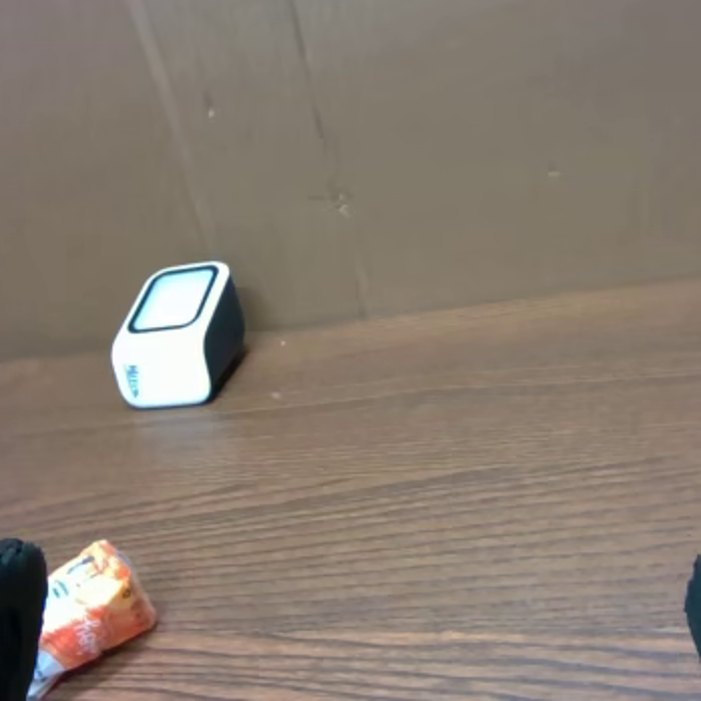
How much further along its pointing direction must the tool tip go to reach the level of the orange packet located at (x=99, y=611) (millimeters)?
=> About 157 mm
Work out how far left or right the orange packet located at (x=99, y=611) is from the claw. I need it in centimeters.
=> 13.8 cm to the left
